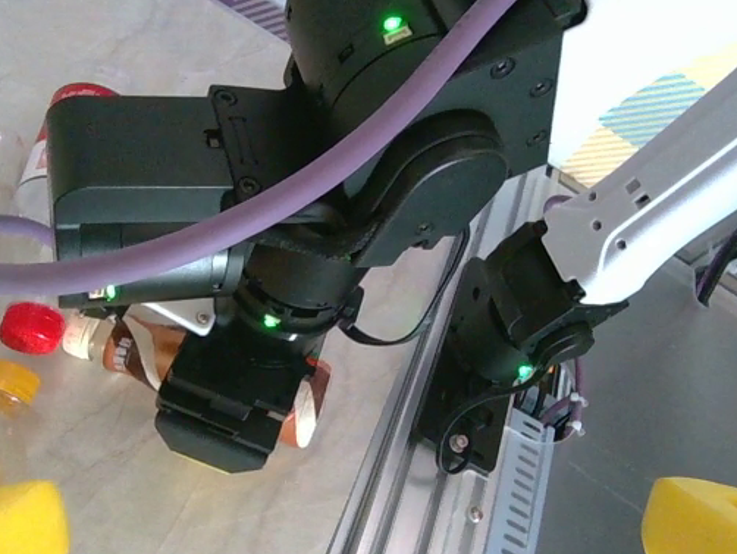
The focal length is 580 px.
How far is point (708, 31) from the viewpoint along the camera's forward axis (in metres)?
0.174

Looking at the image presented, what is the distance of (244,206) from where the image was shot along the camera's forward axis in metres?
0.140

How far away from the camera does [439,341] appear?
1.595 ft

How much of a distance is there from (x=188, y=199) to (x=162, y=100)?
0.117ft

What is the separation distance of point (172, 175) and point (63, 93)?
0.288 m

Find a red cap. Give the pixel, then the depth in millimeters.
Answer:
(31,325), 316 millimeters

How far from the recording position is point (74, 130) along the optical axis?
0.534 feet

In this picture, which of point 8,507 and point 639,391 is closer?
point 8,507

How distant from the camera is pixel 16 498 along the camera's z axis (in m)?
0.079

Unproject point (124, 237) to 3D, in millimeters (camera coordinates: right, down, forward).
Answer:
(-75, -12, 174)

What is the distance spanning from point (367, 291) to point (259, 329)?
0.235 meters

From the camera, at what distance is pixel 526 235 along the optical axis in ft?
1.276

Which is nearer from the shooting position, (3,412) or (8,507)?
(8,507)

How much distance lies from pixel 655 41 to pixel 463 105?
0.062 meters

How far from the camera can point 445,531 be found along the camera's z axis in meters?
0.399

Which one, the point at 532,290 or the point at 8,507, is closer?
the point at 8,507

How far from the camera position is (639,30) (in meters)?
0.160

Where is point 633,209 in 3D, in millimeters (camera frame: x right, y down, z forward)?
(147, -37, 325)
